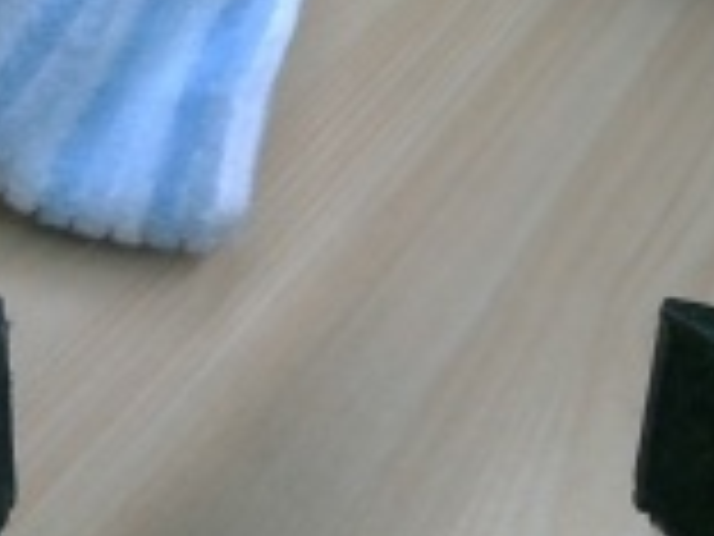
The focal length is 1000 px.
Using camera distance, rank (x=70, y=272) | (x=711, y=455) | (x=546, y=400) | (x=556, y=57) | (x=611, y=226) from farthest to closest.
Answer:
1. (x=556, y=57)
2. (x=611, y=226)
3. (x=546, y=400)
4. (x=70, y=272)
5. (x=711, y=455)

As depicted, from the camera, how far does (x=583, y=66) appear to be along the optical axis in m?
0.259

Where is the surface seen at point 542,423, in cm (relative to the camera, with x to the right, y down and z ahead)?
(3.5, 3.0, 19.6)

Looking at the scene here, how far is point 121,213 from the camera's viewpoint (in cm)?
17.0

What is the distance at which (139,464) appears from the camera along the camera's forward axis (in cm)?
16.3

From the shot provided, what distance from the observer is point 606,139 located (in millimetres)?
247

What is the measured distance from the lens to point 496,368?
200 mm

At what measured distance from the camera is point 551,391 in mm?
201

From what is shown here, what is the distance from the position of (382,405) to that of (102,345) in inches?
2.07

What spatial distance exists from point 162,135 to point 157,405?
48 millimetres

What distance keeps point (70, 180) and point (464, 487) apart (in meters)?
0.089

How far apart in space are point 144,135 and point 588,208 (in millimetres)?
107

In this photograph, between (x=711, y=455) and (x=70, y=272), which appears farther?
(x=70, y=272)

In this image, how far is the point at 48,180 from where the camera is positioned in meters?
0.167

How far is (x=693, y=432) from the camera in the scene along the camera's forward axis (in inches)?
3.79

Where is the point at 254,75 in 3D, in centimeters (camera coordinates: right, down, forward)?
(-2.0, -3.6, 18.7)

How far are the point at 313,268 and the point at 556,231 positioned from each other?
0.059 m

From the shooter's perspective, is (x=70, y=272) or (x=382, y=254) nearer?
(x=70, y=272)

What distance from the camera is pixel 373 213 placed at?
0.687 ft

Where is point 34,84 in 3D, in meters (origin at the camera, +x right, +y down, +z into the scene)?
(-0.055, -0.031, 0.164)

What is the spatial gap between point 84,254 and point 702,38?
0.609ft

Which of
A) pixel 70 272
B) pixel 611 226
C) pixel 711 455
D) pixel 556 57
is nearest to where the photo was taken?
pixel 711 455

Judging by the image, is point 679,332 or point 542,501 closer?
point 679,332
